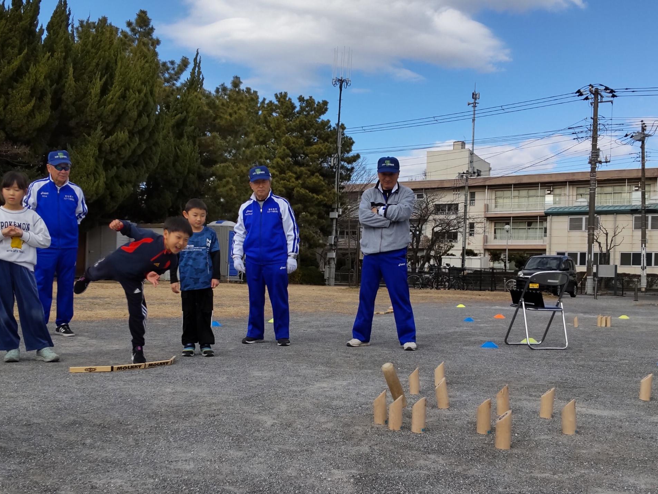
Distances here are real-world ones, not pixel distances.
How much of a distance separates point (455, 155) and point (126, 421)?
57442 mm

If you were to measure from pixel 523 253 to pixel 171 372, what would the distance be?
48156 millimetres

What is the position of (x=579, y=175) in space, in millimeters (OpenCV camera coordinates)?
(18825, -5387, 47164)

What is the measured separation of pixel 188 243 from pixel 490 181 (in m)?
47.5

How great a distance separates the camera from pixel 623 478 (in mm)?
2615

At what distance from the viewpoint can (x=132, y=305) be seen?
538 centimetres

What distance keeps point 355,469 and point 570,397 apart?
2184 mm

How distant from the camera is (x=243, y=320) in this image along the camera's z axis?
9.85 metres

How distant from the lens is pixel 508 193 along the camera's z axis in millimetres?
51104

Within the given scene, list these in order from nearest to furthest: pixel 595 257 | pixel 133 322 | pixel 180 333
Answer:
pixel 133 322 → pixel 180 333 → pixel 595 257

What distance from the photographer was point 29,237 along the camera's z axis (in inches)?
211

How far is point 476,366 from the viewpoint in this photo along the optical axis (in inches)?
214

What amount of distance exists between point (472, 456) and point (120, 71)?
26.1 metres

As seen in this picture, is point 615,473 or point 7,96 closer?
point 615,473

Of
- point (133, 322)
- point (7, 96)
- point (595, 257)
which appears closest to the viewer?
point (133, 322)

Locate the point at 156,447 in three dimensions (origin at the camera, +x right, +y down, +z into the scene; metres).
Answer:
(-0.79, 0.93, 2.91)

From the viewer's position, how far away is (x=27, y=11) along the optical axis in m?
23.8

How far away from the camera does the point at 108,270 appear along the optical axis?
530cm

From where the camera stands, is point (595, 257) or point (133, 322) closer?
point (133, 322)

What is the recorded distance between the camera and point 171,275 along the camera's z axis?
5460 millimetres

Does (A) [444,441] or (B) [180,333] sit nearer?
(A) [444,441]

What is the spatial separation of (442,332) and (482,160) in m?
55.7

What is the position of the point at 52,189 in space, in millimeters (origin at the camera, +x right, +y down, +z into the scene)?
(-3103, -649, 7087)
